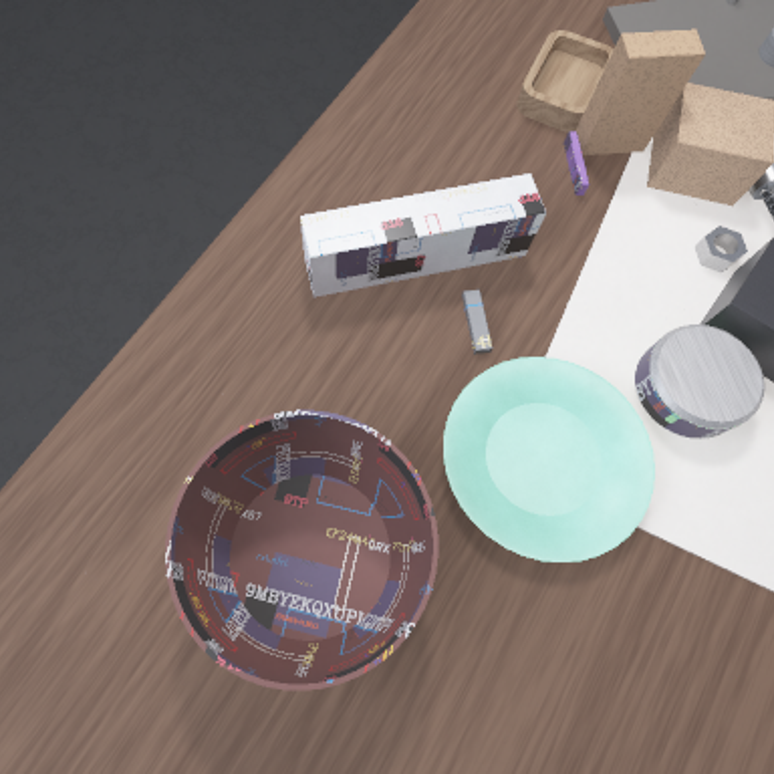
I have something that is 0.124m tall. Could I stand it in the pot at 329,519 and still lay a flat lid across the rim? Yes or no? no
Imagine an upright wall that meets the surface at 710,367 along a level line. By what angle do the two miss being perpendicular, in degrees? around 0 deg
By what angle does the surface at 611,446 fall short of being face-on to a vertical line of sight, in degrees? around 25 deg
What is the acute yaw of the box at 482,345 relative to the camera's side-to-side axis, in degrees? around 82 deg
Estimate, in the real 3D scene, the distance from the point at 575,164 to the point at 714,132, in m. around 0.110m
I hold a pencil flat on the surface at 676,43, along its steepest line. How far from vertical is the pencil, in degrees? around 89 deg
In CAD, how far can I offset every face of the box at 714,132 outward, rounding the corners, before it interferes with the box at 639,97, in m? around 0.007m
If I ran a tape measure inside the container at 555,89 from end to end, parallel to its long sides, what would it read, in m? around 0.080m
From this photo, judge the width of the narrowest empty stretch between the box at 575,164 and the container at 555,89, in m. around 0.013m
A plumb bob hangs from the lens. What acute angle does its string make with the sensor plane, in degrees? around 69 deg
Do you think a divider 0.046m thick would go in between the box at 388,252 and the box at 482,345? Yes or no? no
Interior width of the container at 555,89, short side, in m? around 0.054m
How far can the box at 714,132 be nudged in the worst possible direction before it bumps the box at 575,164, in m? around 0.058m
